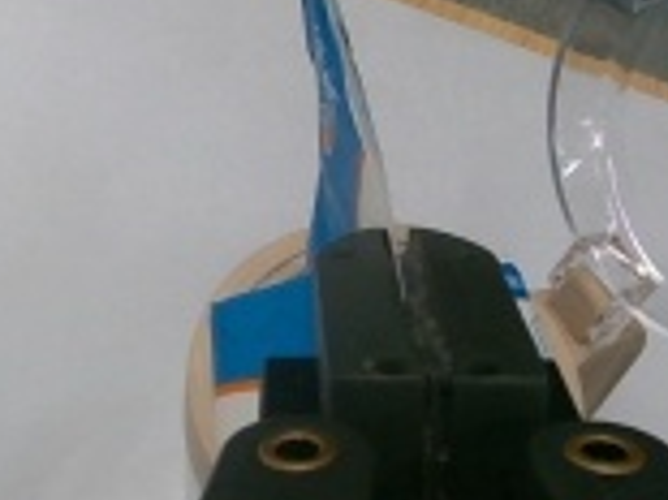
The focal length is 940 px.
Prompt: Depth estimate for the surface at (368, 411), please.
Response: Depth: 8.6 centimeters.

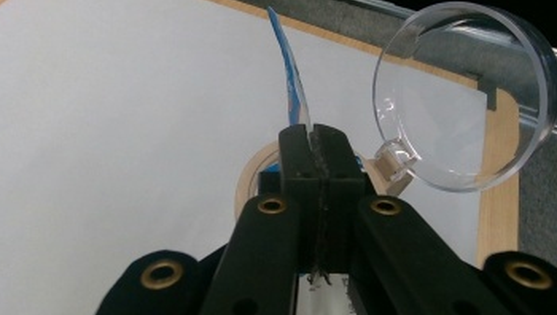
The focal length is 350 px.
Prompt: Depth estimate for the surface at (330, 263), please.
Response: Depth: 9.0 centimeters.

